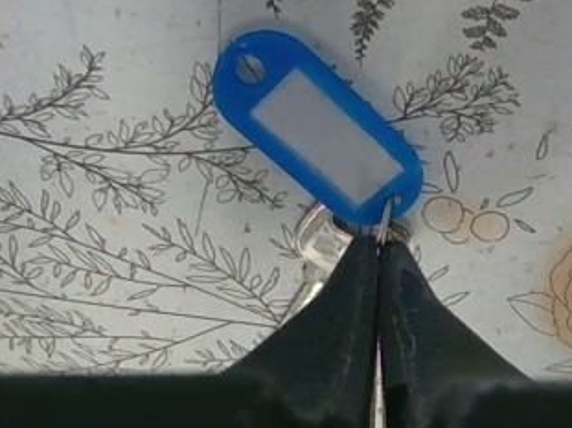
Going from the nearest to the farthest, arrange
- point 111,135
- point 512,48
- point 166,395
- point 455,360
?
point 166,395, point 455,360, point 512,48, point 111,135

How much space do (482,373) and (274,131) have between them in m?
0.077

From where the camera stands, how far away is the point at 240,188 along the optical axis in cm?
15.5

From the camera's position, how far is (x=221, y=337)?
0.181 metres

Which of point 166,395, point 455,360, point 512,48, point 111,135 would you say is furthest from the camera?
point 111,135

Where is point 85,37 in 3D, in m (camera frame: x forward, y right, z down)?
(0.140, -0.038, -0.034)

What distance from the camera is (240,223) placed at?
16.0cm

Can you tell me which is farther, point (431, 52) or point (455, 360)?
point (431, 52)

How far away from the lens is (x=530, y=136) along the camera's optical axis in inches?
5.40

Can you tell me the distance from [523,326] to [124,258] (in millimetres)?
93

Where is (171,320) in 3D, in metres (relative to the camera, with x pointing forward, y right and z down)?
(0.180, -0.027, 0.025)

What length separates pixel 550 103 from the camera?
0.132 m

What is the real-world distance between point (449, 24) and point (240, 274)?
0.246ft

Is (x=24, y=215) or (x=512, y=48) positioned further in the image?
(x=24, y=215)

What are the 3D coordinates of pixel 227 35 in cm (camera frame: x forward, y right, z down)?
(13.6, -1.1, -3.3)

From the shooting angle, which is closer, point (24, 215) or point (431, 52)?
point (431, 52)

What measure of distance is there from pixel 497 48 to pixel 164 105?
0.216ft

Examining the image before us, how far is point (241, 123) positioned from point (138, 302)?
5.7 centimetres

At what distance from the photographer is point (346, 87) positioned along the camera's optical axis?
137mm

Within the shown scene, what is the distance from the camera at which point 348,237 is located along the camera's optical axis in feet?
0.519

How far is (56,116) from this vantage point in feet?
0.498

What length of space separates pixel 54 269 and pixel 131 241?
2.2 centimetres

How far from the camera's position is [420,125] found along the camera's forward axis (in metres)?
0.140
